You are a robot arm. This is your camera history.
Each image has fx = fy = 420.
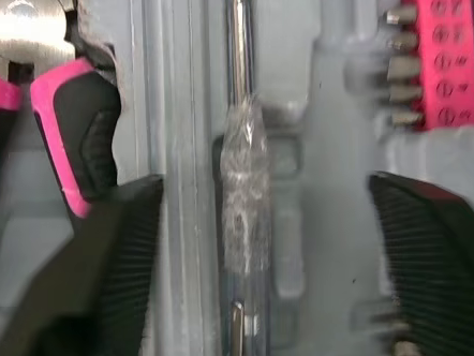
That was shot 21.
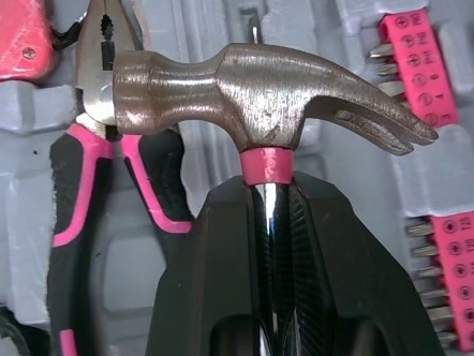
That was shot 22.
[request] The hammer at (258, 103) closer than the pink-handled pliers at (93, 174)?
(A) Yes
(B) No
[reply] A
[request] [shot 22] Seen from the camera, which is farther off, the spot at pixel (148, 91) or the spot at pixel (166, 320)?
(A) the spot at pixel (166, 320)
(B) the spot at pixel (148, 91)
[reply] B
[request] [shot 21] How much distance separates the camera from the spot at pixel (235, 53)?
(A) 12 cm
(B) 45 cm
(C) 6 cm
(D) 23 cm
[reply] A
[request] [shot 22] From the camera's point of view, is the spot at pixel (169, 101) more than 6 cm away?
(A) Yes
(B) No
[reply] A
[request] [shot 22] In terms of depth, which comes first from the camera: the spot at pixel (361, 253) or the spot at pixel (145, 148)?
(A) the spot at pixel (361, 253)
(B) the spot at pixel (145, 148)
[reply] A
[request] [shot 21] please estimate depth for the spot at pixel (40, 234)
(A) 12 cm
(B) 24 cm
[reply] A
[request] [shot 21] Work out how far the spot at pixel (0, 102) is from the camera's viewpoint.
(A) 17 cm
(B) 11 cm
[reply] B
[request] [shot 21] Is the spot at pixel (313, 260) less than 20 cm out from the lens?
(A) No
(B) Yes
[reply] B
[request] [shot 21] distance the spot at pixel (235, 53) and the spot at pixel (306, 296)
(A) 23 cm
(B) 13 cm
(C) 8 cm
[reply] C
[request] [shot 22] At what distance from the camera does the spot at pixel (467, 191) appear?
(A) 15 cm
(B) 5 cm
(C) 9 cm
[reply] A
